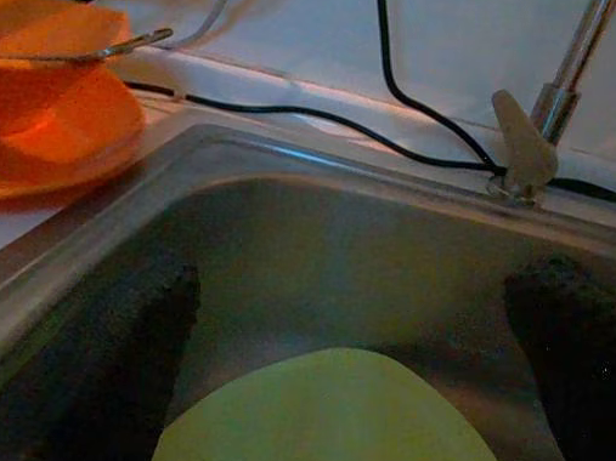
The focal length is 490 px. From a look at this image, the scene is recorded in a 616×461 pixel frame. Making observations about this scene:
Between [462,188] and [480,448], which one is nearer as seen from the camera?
[480,448]

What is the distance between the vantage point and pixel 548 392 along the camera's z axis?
0.086 meters

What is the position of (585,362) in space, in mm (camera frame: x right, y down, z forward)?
(45, 21, 76)

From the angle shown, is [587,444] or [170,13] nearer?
[587,444]

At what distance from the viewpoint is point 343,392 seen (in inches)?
14.32

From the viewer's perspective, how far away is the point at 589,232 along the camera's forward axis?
0.370 metres

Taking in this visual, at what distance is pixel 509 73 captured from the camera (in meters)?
0.395

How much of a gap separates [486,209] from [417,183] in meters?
0.056

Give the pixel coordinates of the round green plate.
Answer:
(333, 455)

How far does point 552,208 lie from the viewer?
39.7cm

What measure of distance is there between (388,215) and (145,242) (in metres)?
0.181

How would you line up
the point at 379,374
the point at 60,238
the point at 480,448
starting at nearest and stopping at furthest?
1. the point at 60,238
2. the point at 480,448
3. the point at 379,374

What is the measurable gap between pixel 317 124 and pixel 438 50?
0.117 metres

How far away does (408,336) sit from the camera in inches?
15.94

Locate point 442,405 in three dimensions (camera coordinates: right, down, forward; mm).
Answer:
(100, 131, 353)

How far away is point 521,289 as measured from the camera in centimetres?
9.4

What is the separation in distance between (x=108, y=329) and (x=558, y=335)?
74mm

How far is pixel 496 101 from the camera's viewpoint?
33.6cm
